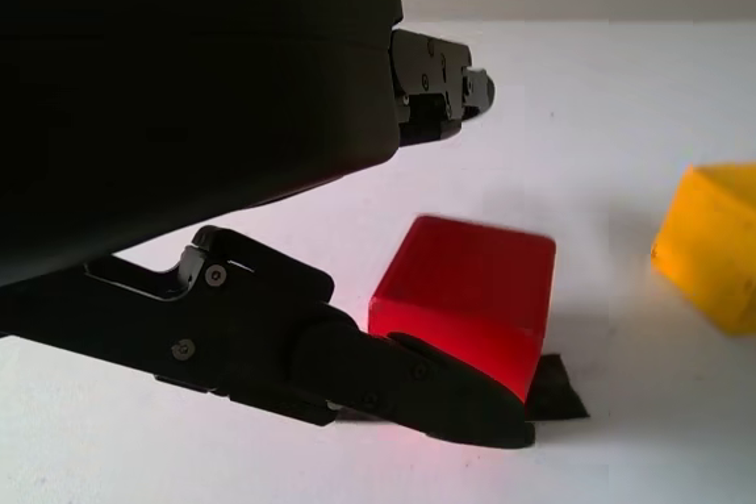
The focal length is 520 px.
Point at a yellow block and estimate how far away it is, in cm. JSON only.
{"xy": [714, 249], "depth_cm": 18.5}
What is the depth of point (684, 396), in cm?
16.4
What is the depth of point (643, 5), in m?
0.497
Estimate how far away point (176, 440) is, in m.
0.153
